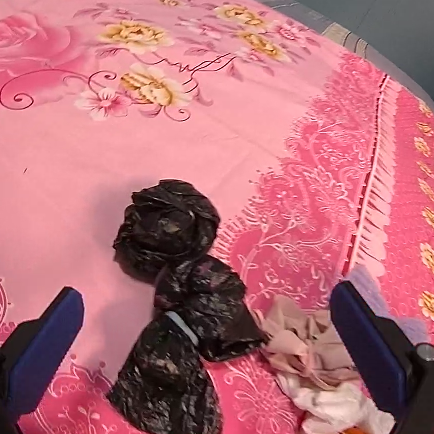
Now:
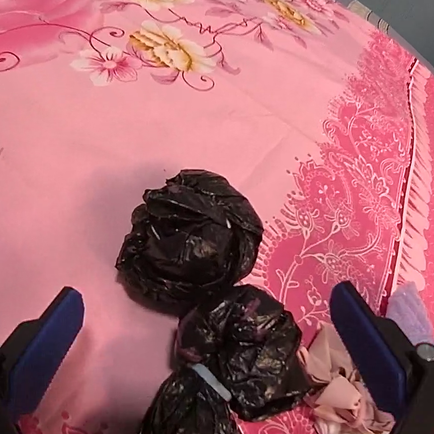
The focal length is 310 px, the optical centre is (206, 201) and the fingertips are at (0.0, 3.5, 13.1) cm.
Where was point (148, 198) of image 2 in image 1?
[133, 196]
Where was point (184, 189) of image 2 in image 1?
[158, 190]
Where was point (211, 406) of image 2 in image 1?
[179, 339]
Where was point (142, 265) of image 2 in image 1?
[131, 243]
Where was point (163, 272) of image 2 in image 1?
[144, 244]
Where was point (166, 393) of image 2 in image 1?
[146, 328]
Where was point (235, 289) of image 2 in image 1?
[196, 256]
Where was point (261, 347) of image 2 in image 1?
[214, 295]
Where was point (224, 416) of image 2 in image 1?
[190, 351]
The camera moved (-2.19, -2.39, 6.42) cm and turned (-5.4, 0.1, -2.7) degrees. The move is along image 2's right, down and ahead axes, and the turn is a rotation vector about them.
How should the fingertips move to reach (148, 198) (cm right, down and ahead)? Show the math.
Same point in image 1: (133, 196)
Lens distortion: small
Corrected for the turn = (133, 196) rotated by (5.4, -0.1, 2.7) degrees = (133, 163)
Parallax in y = 163 - 198 = -35 px
Pixels from centre = 163 - 201 = -38 px
Depth = (focal length × move down - pixels from centre × move ahead) / parallax = (310 × (-2.39) - (-38) × 6.42) / (-35) = (-740.9 - (-243.96)) / (-35) = -496.94 / (-35) = 14.2 cm
Right of the camera = (x - centre x) × depth / focal length = (148 - 206) × 14.2 / 310 = -2.7 cm
Down from the camera = (y - centre y) × depth / focal length = (198 - 201) × 14.2 / 310 = -0.1 cm
From the fingertips = (right, down, depth) - fingertips = (-2.7, -0.1, 14.2) - (0.0, 3.5, 13.1) = (-2.7, -3.6, 1.1) cm
Would the fingertips close on that exact spot? no
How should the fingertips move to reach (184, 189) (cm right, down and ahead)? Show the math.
Same point in image 1: (158, 190)
Lens distortion: small
Corrected for the turn = (158, 190) rotated by (5.4, -0.1, 2.7) degrees = (158, 158)
Parallax in y = 158 - 189 = -31 px
Pixels from centre = 158 - 201 = -43 px
Depth = (focal length × move down - pixels from centre × move ahead) / parallax = (310 × (-2.39) - (-43) × 6.42) / (-31) = (-740.9 - (-276.06)) / (-31) = -464.84 / (-31) = 15.0 cm
Right of the camera = (x - centre x) × depth / focal length = (184 - 206) × 15.0 / 310 = -1.1 cm
Down from the camera = (y - centre y) × depth / focal length = (189 - 201) × 15.0 / 310 = -0.6 cm
From the fingertips = (right, down, depth) - fingertips = (-1.1, -0.6, 15.0) - (0.0, 3.5, 13.1) = (-1.1, -4.1, 1.9) cm
Would the fingertips close on that exact spot? no
